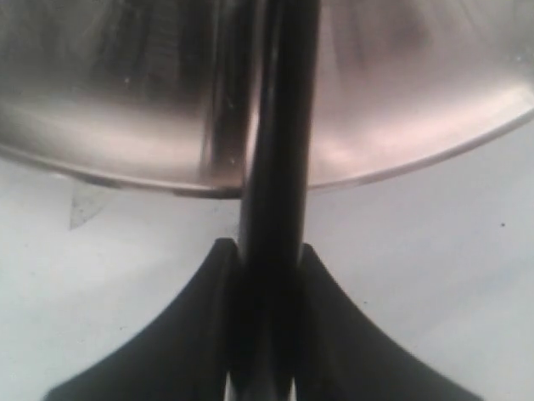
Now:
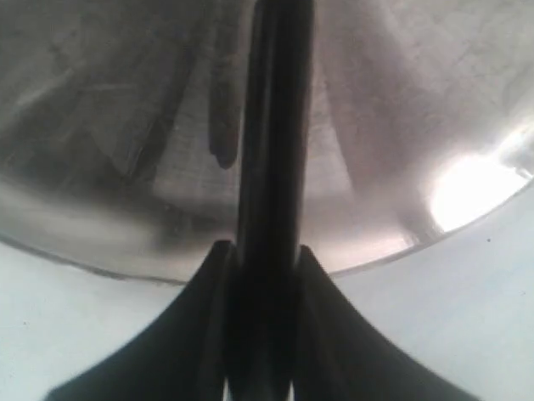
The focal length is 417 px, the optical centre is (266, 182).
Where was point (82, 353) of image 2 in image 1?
[12, 327]
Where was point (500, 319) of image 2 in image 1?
[505, 307]
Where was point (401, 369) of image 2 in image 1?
on the gripper
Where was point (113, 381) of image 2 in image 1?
on the gripper
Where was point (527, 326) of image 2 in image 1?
out of view
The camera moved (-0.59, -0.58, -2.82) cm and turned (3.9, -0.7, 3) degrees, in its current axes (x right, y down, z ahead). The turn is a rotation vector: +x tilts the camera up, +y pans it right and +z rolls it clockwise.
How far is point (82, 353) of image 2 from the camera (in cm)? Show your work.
Same point in image 1: (12, 327)
Lens distortion: small
Corrected for the turn = (12, 327) rotated by (-3.9, 0.7, -3) degrees = (21, 372)
Disparity in x = 21 - 82 = -61 px
Pixels from centre = 21 - 266 = -245 px
Depth = (focal length · move right - pixels from centre · move ahead) / disparity = (417 · (-0.59) - (-245) · (-2.82)) / (-61) = (-246.03 - 690.9) / (-61) = -936.93 / (-61) = 15.4 cm
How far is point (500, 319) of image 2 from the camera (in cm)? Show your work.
Same point in image 1: (505, 307)
Lens distortion: small
Corrected for the turn = (505, 307) rotated by (-3.9, 0.7, -3) degrees = (524, 326)
Disparity in x = 524 - 500 = 24 px
Pixels from centre = 524 - 266 = 258 px
Depth = (focal length · move right - pixels from centre · move ahead) / disparity = (417 · (-0.59) - 258 · (-2.82)) / 24 = (-246.03 - (-727.56)) / 24 = 481.53 / 24 = 20.1 cm
